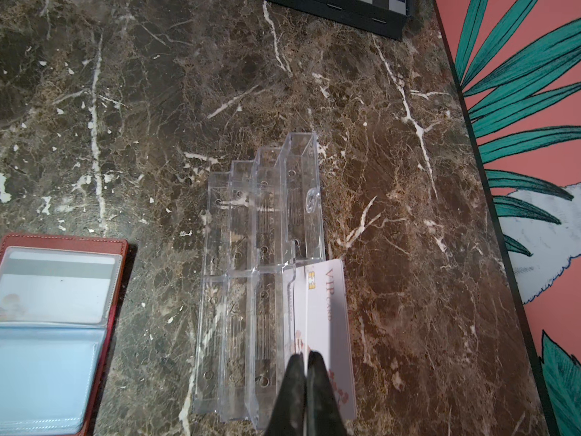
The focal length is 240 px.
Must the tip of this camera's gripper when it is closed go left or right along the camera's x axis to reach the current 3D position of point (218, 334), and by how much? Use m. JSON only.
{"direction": "left", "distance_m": 0.074}

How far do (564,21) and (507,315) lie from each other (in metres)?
0.336

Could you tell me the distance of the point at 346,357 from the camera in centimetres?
14.3

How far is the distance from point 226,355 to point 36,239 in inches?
7.98

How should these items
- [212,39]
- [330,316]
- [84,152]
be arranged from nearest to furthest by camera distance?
[330,316] < [84,152] < [212,39]

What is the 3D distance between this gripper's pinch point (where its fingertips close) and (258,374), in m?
0.164

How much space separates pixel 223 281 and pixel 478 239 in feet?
1.059

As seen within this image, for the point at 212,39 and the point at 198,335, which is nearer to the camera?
the point at 198,335

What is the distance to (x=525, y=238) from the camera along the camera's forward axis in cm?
31.3

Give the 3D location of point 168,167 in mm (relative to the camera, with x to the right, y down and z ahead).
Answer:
(-137, -53, 285)

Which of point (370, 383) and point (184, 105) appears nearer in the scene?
point (370, 383)

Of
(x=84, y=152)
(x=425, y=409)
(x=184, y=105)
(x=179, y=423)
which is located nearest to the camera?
(x=179, y=423)

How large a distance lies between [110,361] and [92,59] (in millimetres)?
328

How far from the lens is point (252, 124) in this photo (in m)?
0.319

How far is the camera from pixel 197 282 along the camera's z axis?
0.249 m

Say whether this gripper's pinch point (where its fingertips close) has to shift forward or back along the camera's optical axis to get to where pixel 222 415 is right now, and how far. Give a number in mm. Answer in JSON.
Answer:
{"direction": "forward", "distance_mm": 122}

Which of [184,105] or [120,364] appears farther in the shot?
[184,105]

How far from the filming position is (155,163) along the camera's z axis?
0.934ft

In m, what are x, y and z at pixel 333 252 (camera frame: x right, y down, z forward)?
(0.050, 0.038, 0.277)

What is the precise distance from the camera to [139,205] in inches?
10.51

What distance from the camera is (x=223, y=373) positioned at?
22.5 cm

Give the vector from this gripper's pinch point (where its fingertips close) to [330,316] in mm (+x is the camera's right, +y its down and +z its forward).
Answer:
(21, 6, 61)

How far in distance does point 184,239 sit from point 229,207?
5.6 cm

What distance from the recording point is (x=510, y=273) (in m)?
0.312

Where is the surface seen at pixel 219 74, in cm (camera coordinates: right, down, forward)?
(-9.5, -17.9, 33.8)

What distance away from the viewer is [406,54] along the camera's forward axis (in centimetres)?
40.5
